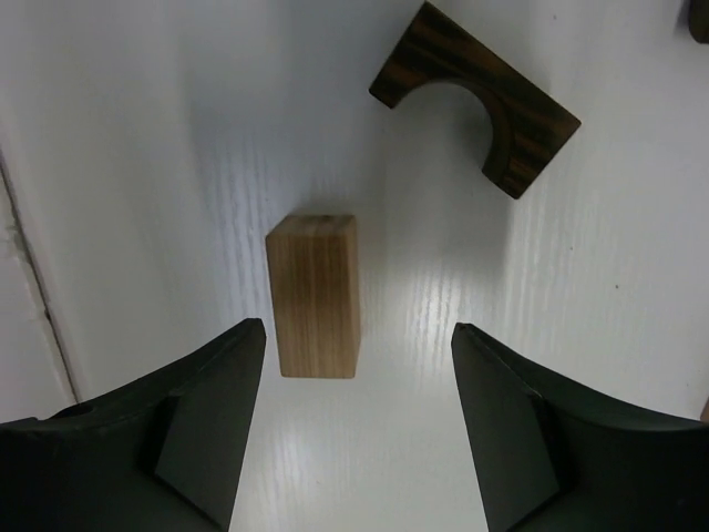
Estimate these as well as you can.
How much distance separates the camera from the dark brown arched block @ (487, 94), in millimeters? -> 133 millimeters
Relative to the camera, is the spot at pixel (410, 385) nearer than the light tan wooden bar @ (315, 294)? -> no
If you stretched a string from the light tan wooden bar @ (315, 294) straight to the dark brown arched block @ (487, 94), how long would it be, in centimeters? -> 8.7 centimeters
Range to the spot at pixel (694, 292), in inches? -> 6.9 inches
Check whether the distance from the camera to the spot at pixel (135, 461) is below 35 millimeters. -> no
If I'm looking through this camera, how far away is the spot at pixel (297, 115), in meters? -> 0.163 meters
